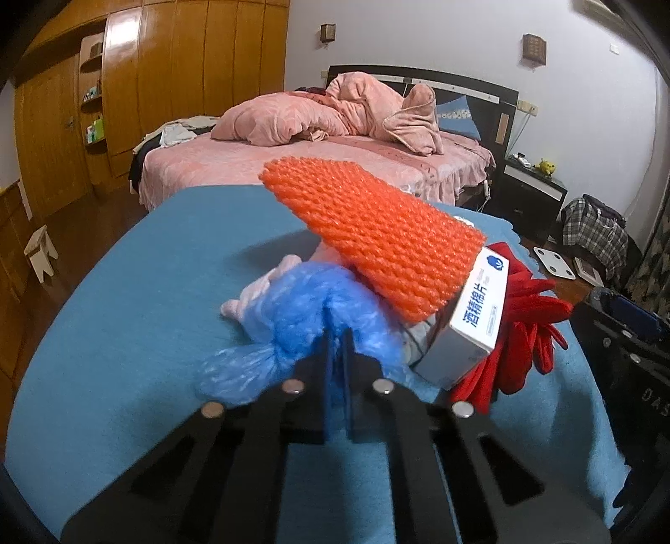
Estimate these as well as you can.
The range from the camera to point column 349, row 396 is 8 cm.
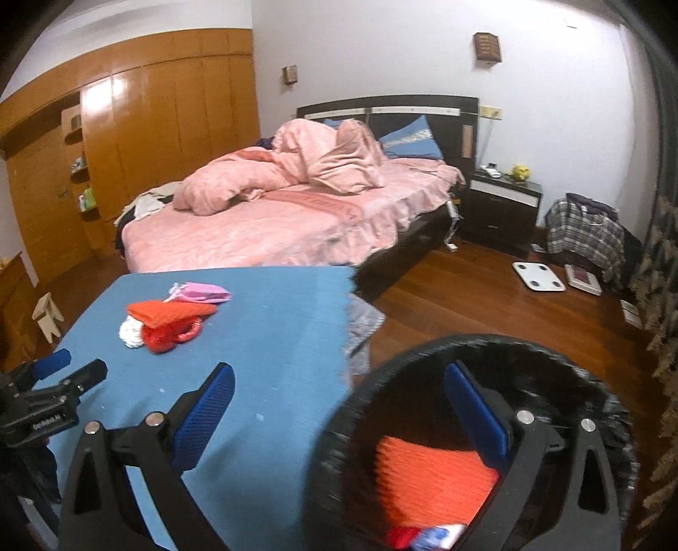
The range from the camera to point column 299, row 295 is 39 cm.
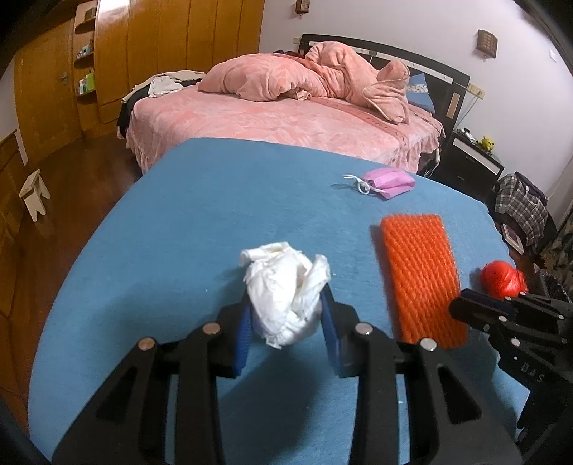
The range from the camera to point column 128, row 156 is 144 cm.
